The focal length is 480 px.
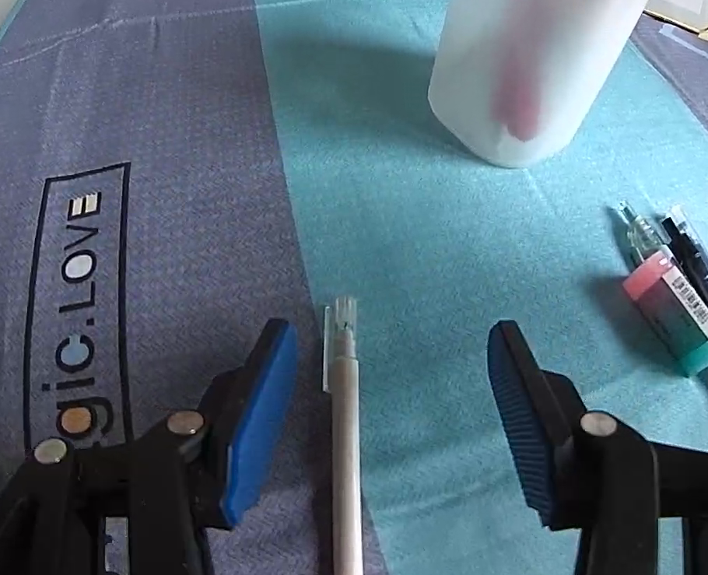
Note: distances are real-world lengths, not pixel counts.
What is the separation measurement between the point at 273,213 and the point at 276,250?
0.052ft

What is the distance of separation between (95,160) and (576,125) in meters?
0.209

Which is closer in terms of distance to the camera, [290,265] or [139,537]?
[139,537]

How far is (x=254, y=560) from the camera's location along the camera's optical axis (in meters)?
0.114

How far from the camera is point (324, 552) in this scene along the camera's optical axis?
0.384 ft

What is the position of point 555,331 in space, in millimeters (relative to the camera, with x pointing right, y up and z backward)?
(69, -17, -156)

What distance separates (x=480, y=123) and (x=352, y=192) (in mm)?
60

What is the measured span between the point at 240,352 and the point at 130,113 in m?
0.123

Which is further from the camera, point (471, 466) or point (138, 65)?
point (138, 65)

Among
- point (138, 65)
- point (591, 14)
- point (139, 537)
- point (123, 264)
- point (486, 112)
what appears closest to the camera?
point (139, 537)

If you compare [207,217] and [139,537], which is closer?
[139,537]

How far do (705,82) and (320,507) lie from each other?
1.172 ft

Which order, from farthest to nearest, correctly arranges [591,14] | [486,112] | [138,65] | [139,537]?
[138,65]
[486,112]
[591,14]
[139,537]

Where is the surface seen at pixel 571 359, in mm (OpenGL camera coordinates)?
(73, -27, -150)

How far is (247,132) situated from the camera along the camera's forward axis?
0.613ft

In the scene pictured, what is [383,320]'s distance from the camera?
0.503ft

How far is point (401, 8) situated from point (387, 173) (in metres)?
0.133

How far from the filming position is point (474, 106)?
6.88 inches

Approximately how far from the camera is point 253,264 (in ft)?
0.520

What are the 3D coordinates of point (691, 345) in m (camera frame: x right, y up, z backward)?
(0.121, -0.026, -0.142)

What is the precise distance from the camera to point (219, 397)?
0.094m

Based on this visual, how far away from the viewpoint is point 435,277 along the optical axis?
163 mm

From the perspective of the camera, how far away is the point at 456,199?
180mm
